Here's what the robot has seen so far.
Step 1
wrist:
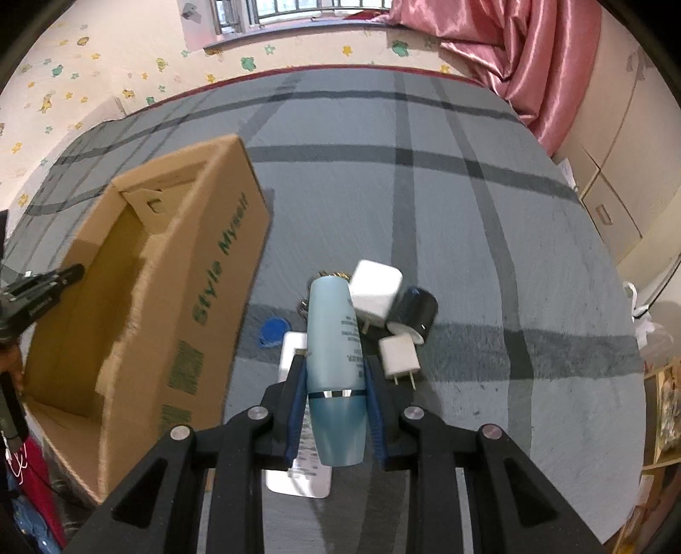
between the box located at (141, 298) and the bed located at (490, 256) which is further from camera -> Looks like the bed.
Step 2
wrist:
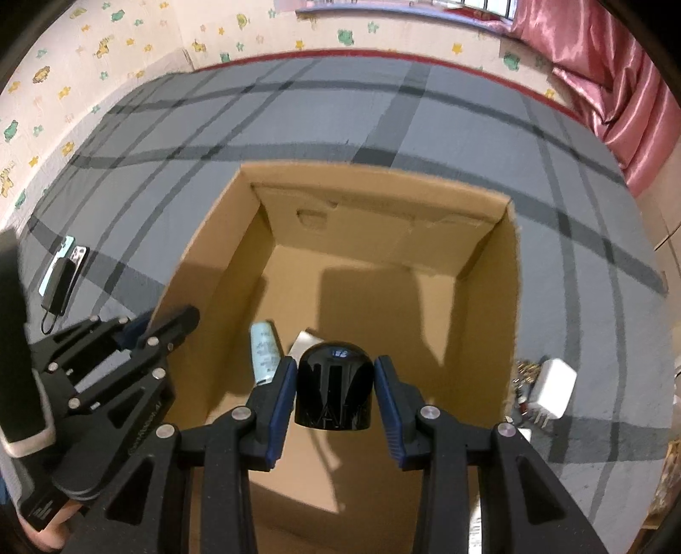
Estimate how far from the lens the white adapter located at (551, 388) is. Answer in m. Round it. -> 0.18 m, roughly.
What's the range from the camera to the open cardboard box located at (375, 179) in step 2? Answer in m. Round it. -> Maybe 0.17 m.
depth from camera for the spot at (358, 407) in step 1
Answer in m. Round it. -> 0.10 m or so.
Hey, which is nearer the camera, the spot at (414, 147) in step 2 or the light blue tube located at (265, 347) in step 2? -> Closer: the light blue tube located at (265, 347) in step 2
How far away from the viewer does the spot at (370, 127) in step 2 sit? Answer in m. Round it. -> I'd estimate 0.38 m.
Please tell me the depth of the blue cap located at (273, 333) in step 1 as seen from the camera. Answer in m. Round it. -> About 0.23 m from the camera.
